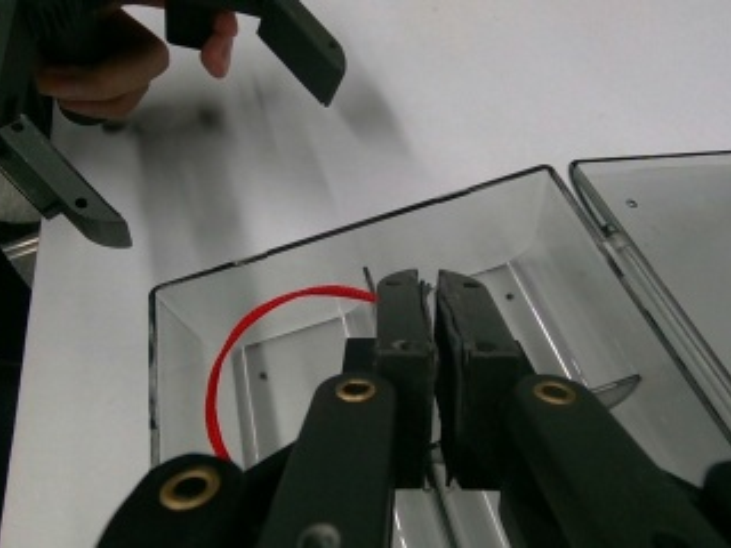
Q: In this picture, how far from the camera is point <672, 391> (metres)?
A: 0.114 meters
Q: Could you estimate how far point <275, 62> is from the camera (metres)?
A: 0.279 meters
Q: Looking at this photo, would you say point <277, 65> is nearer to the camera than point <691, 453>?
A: no
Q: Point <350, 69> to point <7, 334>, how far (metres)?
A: 0.332 meters
